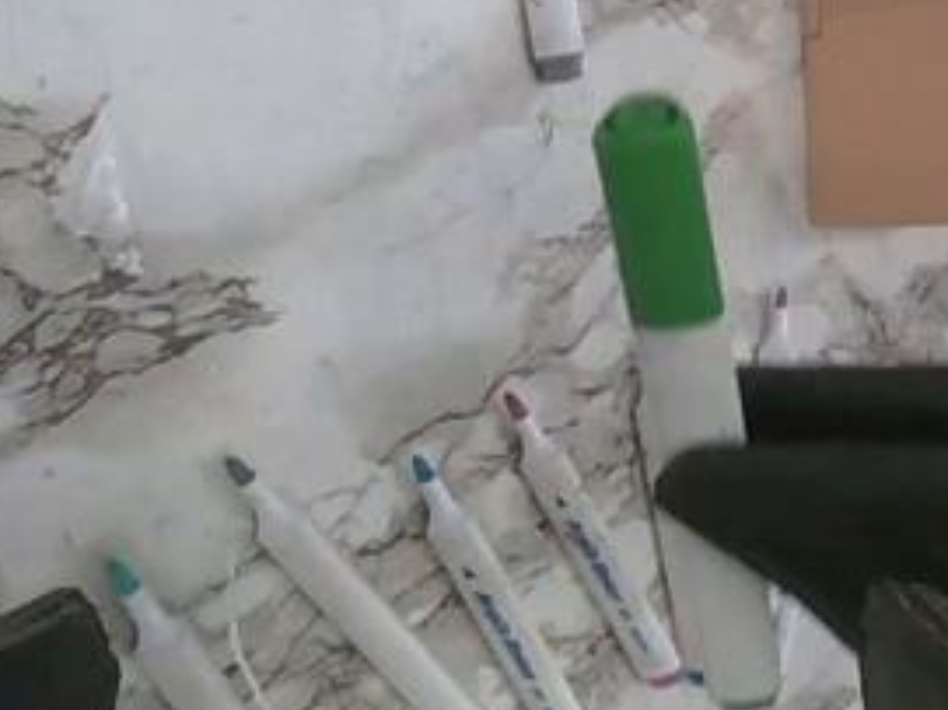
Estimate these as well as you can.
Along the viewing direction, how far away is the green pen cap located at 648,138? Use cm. 16.4cm.
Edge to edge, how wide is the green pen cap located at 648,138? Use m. Close to 0.012m.
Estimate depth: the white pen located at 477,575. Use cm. Depth: 33.9cm.
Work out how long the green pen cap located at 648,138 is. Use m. 0.029m or so.
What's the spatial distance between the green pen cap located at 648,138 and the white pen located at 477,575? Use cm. 19.0cm or so.
